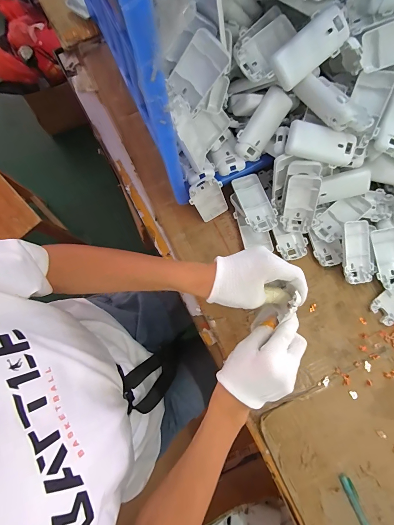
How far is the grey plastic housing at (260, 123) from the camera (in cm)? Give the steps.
Opposite edges: (284, 91), (242, 157)
Physical size ≈ 11.1 cm
Size in the image = √((284 - 242)² + (157 - 91)²) = 78 px
Focal length ≈ 290 px
Distance = focal length × physical size / size in the image = 290 × 11.1 / 78 = 41.3 cm
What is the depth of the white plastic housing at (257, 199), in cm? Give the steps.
Opposite edges: (243, 176), (266, 231)
Physical size ≈ 9.5 cm
Size in the image = √((266 - 243)² + (231 - 176)²) = 60 px
Distance = focal length × physical size / size in the image = 290 × 9.5 / 60 = 45.9 cm
